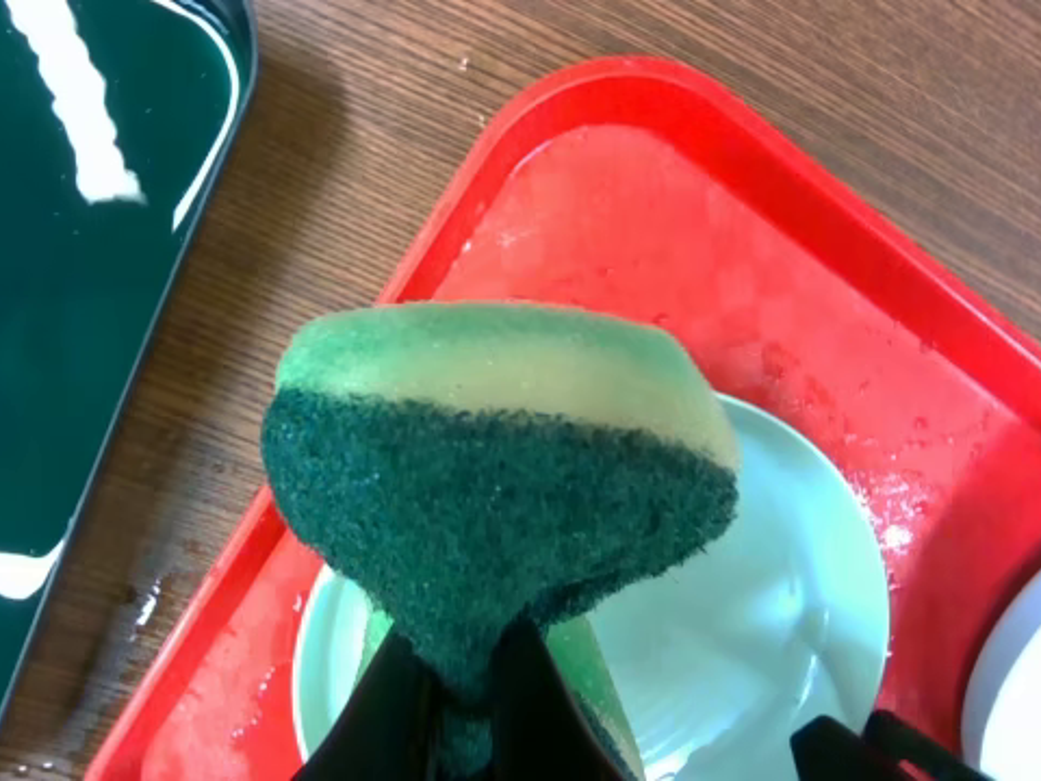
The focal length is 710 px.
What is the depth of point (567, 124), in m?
0.193
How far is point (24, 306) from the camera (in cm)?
18.6
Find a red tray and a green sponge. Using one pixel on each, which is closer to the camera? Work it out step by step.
Red tray: pixel (636, 207), depth ≈ 20.3 cm
Green sponge: pixel (502, 441), depth ≈ 6.9 cm
Comparison: 6.9 < 20.3
Closer: green sponge
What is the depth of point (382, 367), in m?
0.073
